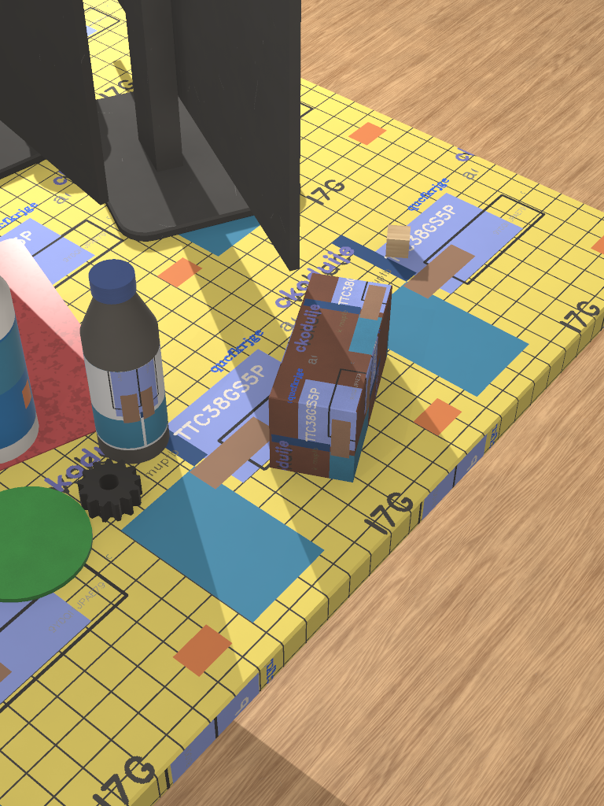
1. depth of the gear at (x=110, y=489)
No need to be exact.
Around 34 inches.
2. For the box at (x=329, y=378) and the cube at (x=398, y=241), which is farther from the camera?
The cube.
3. The spot at (x=250, y=104) and the spot at (x=60, y=183): how much farther off is the second one? No need to be exact.
Around 9 inches.
4. How far is the box at (x=329, y=378) from the gear at (x=110, y=489)? No need to be exact.
Around 7 inches.
5. What's the depth of the monitor at (x=230, y=106) in this frame? No need to be exact.
Around 38 inches.
